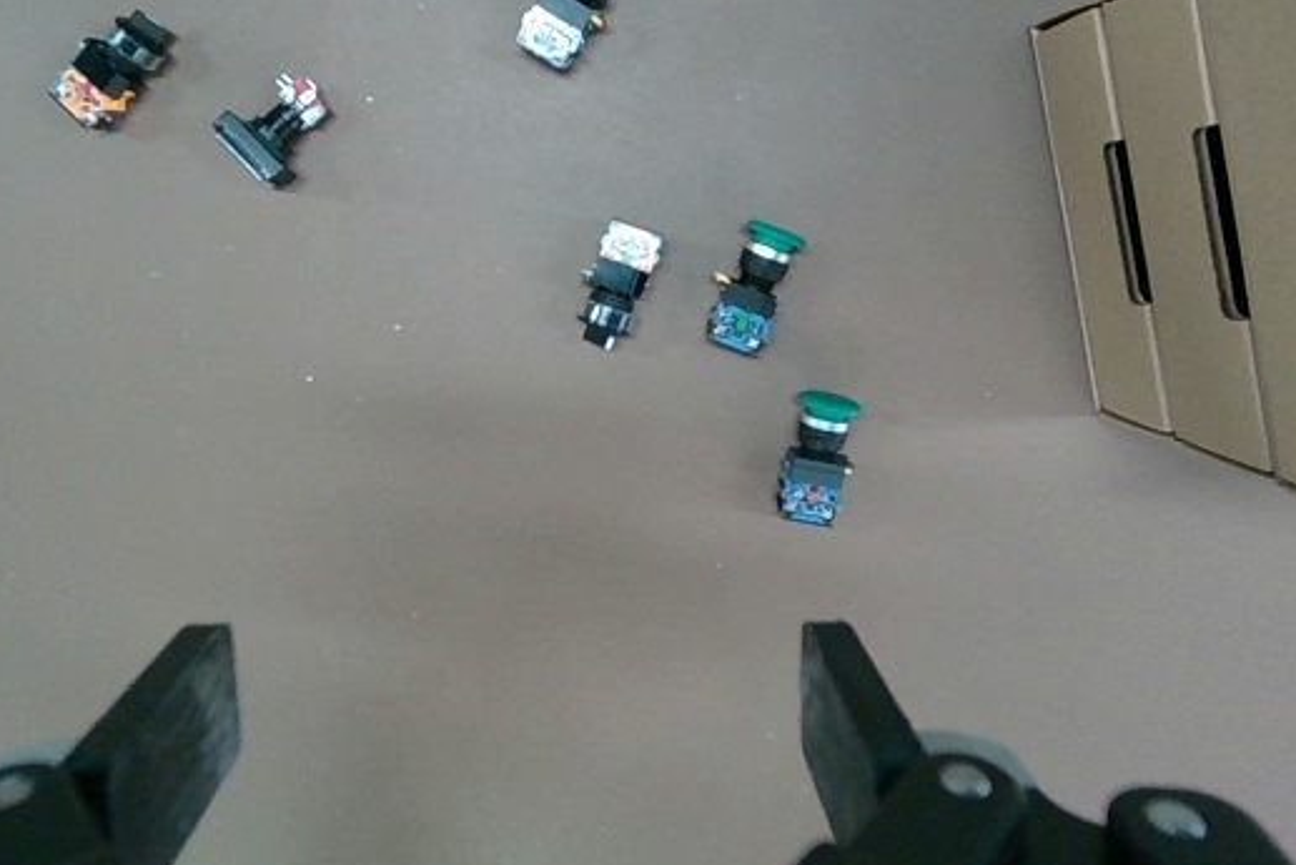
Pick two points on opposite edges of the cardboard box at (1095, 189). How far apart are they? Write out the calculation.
Real size ≈ 23.3 cm
Endpoints: (1066, 15), (1136, 423)
Size in pixels = √((1136 - 1066)² + (423 - 15)²) = 414 px
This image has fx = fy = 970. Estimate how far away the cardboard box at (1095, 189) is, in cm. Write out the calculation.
Depth = focal length × real size / size in pixels = 970 × 23.3 / 414 = 54.6 cm
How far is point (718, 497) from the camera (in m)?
0.615
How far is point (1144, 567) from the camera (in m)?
0.601
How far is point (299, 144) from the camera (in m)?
0.613
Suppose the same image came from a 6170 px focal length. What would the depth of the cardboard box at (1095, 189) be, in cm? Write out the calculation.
Depth = focal length × real size / size in pixels = 6170 × 23.3 / 414 = 347.2 cm
